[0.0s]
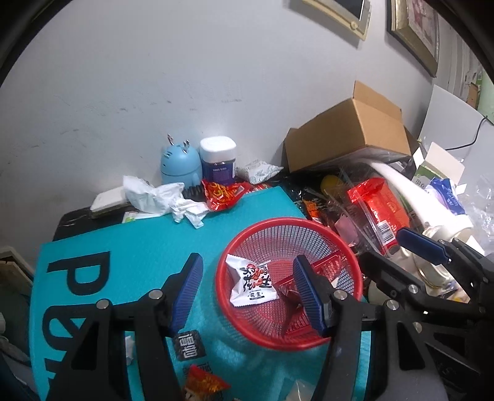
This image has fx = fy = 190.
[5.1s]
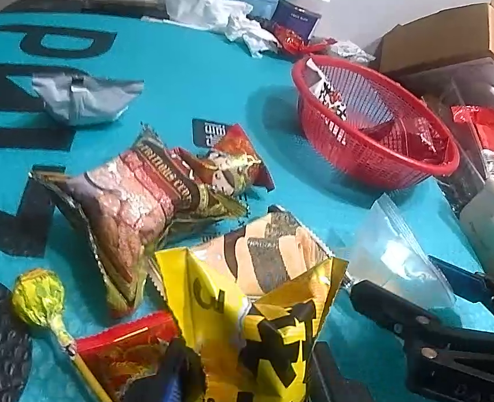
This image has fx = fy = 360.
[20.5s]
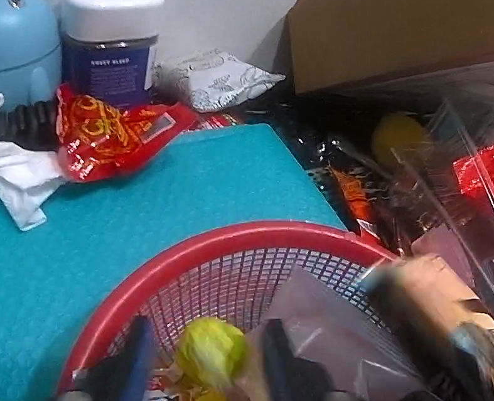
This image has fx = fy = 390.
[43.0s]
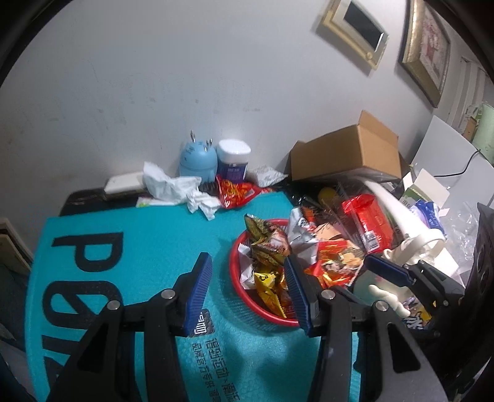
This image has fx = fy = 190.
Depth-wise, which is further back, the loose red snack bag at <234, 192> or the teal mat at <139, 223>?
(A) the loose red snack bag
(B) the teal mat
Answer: A
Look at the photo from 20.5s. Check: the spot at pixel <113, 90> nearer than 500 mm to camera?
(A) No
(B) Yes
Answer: B
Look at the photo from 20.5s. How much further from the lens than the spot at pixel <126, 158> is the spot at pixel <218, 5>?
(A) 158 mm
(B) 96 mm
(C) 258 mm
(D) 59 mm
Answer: B
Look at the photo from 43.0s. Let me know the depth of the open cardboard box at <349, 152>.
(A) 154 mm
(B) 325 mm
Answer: B
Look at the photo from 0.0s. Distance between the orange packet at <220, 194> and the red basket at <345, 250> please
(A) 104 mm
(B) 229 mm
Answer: B
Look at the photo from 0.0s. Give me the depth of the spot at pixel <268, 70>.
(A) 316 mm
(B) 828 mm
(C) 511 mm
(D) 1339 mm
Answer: A
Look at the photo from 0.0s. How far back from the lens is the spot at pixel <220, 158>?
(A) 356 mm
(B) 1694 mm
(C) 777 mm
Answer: A
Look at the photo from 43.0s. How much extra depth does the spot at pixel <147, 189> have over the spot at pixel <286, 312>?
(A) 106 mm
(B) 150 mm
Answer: B
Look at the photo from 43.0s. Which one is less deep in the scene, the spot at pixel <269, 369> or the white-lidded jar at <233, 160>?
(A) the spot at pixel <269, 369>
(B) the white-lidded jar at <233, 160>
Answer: A
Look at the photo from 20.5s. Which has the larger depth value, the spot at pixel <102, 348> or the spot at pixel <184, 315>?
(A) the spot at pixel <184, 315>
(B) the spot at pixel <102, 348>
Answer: A
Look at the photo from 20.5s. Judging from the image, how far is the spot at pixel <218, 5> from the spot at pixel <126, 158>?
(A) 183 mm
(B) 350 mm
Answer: A
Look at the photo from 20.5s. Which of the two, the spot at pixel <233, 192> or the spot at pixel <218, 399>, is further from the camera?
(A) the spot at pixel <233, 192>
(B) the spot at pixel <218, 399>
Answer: A
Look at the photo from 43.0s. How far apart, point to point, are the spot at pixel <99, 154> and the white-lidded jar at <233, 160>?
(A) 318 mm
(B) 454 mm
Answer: A
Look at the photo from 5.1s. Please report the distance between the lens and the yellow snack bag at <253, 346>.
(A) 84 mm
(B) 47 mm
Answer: A
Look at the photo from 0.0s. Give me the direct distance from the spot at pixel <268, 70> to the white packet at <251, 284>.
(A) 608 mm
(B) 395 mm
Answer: B
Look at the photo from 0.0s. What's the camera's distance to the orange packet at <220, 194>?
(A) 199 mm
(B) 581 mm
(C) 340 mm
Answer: C
